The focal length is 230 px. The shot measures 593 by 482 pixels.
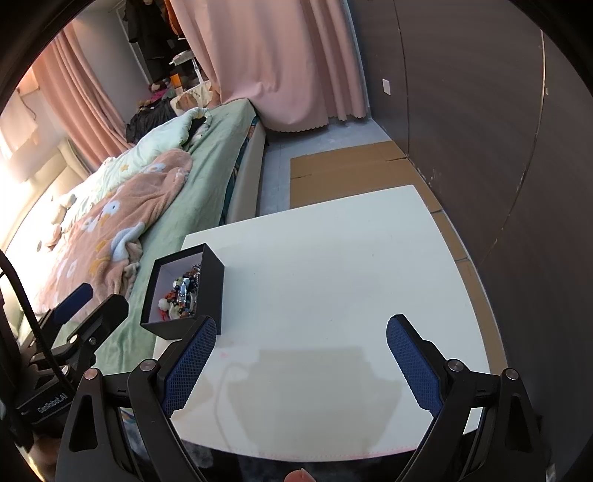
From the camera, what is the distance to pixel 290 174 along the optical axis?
125.6cm

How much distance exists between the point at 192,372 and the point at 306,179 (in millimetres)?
1203

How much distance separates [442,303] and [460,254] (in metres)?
0.64

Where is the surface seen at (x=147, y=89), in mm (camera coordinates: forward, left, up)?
(1588, 1696, 1849)

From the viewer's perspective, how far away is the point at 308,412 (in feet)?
0.65

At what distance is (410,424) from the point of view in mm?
160

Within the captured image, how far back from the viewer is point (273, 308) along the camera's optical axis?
28.4 cm

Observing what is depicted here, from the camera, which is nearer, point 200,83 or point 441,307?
point 441,307

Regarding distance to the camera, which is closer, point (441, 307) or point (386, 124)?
point (441, 307)

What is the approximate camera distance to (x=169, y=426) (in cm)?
4.3

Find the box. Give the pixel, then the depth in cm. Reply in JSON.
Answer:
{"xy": [211, 287], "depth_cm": 29.0}

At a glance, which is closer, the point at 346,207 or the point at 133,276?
the point at 346,207

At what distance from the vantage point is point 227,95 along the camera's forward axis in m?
1.22

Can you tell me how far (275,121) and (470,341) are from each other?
1578 mm

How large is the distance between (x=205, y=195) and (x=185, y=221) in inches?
4.62

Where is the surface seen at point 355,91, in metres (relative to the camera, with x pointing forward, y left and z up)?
(1.253, -0.386, 1.143)

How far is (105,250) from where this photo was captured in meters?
0.38

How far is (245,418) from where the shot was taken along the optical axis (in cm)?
20.5
